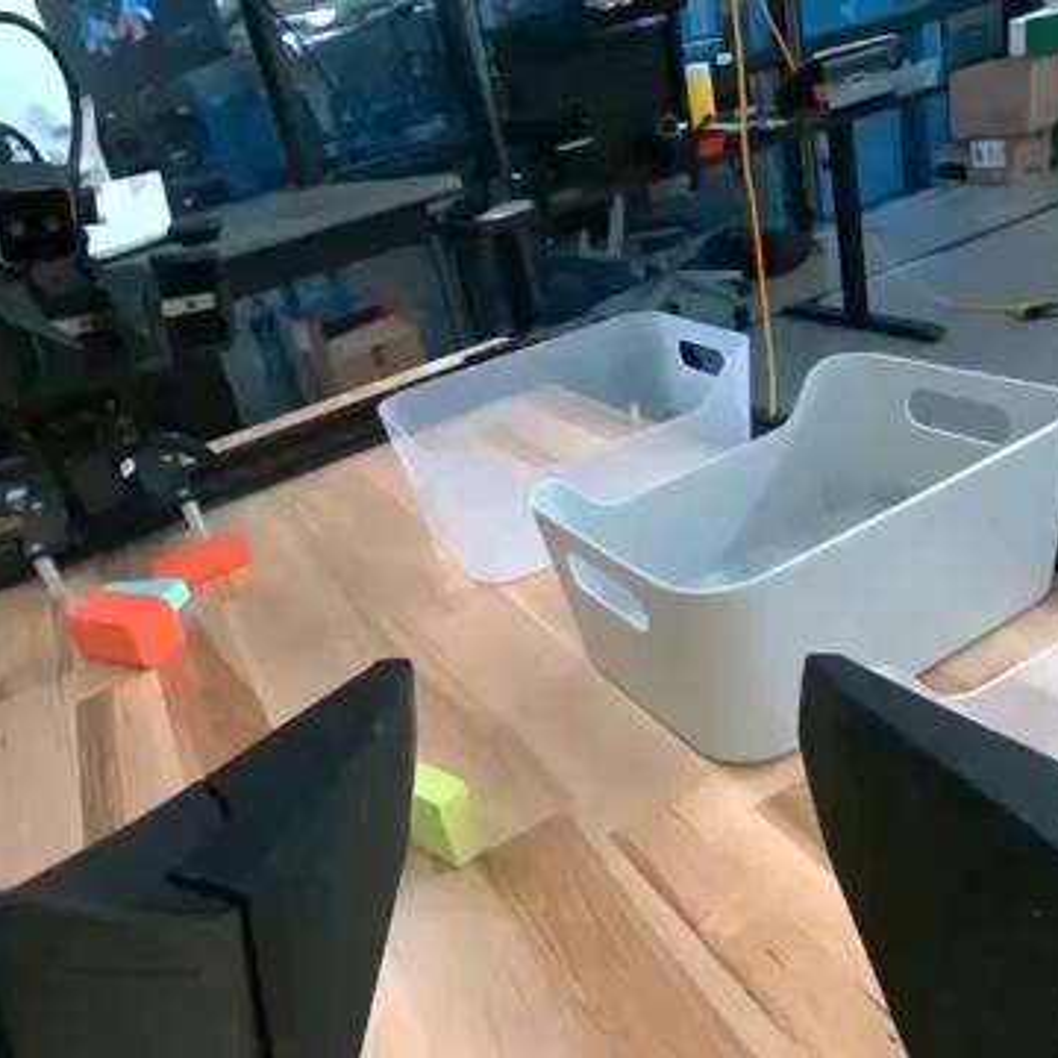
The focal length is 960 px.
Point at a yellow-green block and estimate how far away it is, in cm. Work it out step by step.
Pixel: (448, 833)
Endpoints: (448, 774), (448, 862)
Apparent span = 862 - 774 = 88 px
Actual span ≈ 3.1 cm
Distance = focal length × actual span / apparent span = 960 × 3.1 / 88 = 33.8 cm
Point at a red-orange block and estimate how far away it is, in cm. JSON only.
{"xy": [121, 627], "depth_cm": 52.9}
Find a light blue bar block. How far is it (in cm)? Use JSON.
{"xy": [168, 589], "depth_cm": 58.6}
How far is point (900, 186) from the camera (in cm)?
510.3
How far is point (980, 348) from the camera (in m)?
3.110
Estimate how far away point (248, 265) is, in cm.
108.5
